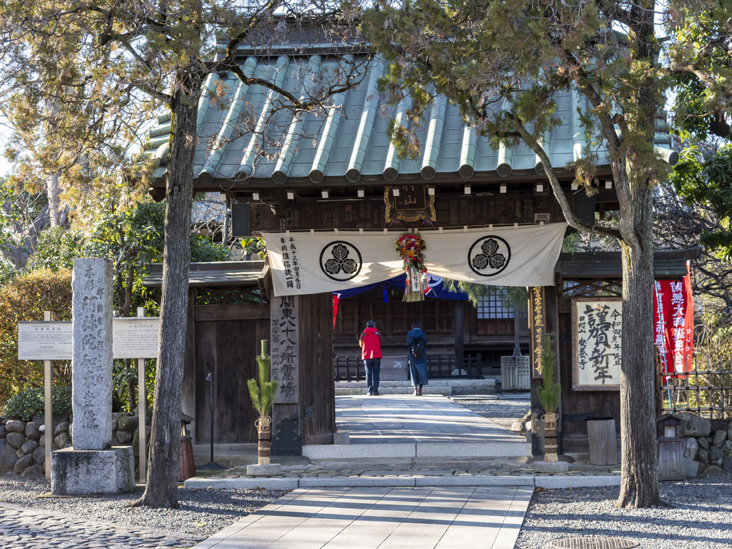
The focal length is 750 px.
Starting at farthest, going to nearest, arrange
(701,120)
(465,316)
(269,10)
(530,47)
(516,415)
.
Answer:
(465,316)
(516,415)
(701,120)
(269,10)
(530,47)

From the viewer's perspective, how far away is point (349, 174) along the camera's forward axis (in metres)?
9.57

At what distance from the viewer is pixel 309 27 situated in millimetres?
9342

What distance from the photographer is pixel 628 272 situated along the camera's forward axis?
7.66 m

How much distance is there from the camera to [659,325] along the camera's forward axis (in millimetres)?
12635

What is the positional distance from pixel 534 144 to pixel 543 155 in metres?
0.15

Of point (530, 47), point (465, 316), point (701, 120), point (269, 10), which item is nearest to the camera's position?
point (530, 47)

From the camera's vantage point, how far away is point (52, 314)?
454 inches

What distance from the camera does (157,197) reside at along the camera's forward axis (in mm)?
10693

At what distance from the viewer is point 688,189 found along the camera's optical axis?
40.6ft

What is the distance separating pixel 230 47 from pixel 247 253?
320 inches

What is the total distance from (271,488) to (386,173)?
13.6 ft

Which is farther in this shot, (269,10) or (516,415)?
(516,415)

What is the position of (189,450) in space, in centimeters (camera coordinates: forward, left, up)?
(998, 233, -232)

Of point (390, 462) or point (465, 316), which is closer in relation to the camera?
point (390, 462)

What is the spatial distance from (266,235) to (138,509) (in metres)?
4.31

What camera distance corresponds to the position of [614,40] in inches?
281

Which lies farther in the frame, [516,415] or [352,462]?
[516,415]

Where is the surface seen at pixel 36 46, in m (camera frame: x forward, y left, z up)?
(8.17, 3.54, 2.46)

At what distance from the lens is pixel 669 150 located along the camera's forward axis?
8838mm

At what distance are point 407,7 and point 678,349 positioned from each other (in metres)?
8.20

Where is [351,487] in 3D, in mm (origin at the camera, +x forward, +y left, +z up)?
(9098, 169, -2572)

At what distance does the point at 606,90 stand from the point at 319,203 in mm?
4884
